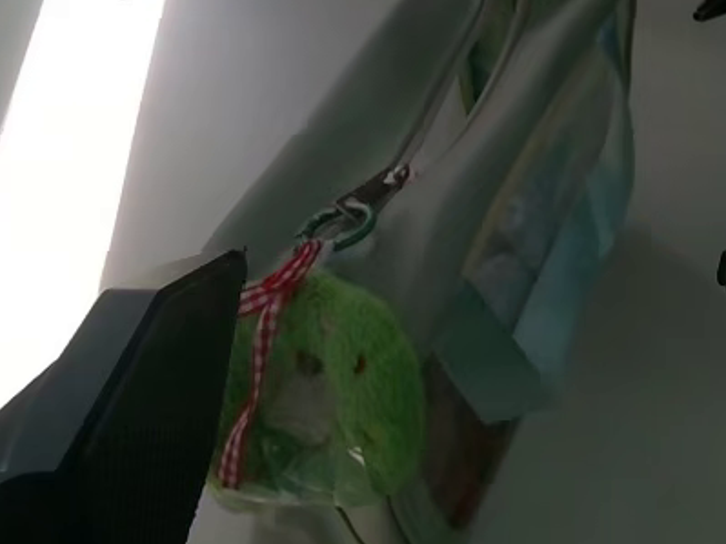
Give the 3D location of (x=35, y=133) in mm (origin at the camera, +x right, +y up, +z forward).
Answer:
(-223, 96, 502)

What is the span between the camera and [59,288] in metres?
0.42

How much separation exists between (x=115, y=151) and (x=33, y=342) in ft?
0.47

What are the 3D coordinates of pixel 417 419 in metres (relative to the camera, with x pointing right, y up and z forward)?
(0.014, -0.037, 0.186)

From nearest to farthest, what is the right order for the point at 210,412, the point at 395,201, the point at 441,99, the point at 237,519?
the point at 210,412, the point at 395,201, the point at 441,99, the point at 237,519

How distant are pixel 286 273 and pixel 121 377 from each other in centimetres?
12.5

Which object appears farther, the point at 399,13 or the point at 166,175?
the point at 166,175

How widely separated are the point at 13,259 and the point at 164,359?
402 millimetres

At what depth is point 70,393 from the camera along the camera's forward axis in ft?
0.22

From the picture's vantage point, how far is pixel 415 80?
0.882 ft

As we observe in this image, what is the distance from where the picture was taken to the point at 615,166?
0.29 m

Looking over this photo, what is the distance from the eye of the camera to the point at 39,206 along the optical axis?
0.46m

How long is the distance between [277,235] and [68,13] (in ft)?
1.54

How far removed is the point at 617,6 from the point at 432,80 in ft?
0.29

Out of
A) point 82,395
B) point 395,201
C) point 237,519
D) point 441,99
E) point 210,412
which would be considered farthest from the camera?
point 237,519

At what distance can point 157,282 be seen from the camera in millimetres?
84

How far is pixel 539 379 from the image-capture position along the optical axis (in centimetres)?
24.9

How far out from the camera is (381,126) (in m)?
0.25

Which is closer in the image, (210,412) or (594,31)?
(210,412)

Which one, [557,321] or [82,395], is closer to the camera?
[82,395]

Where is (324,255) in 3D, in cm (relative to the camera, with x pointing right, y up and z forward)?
(-1.0, 0.5, 20.1)

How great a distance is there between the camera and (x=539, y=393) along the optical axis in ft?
0.83
